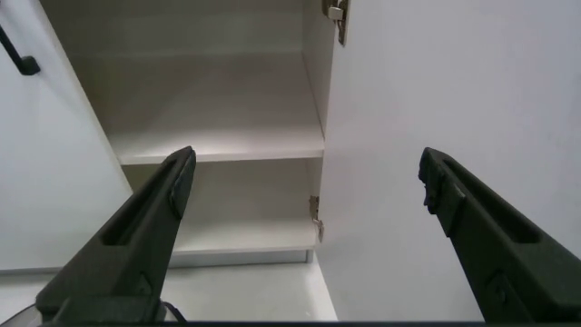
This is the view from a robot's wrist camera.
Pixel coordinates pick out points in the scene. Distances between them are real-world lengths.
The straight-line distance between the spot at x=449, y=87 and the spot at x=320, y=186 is 42 centimetres.
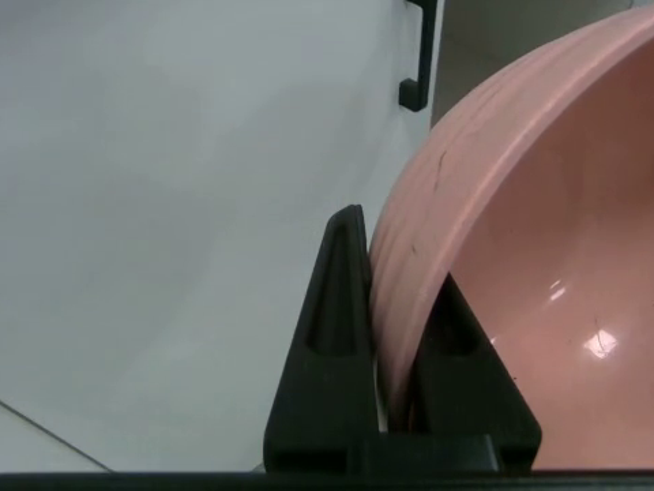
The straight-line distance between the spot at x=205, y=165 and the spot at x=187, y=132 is 3 centimetres.
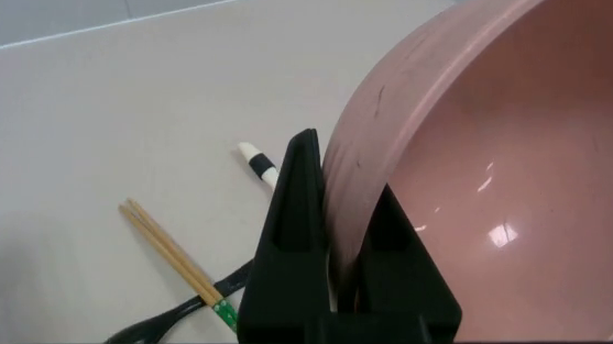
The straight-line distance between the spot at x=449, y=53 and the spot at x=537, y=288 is 13 centimetres.
